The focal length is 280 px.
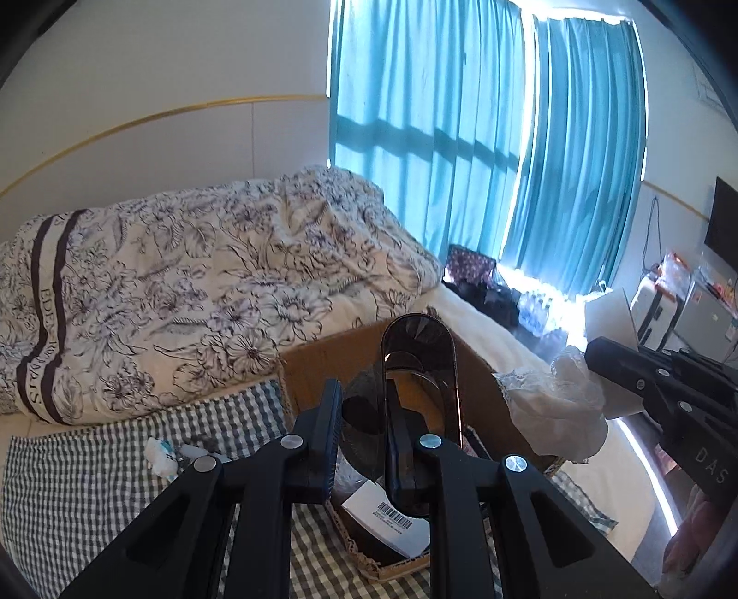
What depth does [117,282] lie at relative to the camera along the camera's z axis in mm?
512

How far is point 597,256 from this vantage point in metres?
1.434

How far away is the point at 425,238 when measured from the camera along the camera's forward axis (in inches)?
68.27

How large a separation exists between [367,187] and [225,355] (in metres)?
0.695

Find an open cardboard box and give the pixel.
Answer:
(480, 369)

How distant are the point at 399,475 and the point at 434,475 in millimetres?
10

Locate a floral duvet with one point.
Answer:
(208, 286)

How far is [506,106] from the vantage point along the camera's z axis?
1.350m

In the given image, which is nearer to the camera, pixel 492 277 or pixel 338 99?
pixel 338 99

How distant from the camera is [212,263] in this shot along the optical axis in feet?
1.883

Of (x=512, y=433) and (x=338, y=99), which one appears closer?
(x=512, y=433)

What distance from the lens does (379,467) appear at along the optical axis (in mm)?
109

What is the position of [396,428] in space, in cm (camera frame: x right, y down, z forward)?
(1.3, 3.6, 8.6)

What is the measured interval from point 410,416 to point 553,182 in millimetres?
2304

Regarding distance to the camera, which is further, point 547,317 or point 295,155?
point 547,317

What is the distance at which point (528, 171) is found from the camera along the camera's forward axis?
1.698 meters

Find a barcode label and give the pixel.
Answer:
(392, 512)

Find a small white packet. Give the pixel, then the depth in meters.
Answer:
(162,456), 0.303 meters

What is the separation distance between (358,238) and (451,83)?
1.405 meters

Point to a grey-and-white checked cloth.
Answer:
[92, 484]

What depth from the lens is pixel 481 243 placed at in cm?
201.0

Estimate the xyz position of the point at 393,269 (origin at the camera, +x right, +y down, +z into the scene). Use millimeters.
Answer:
(71, -95, 569)
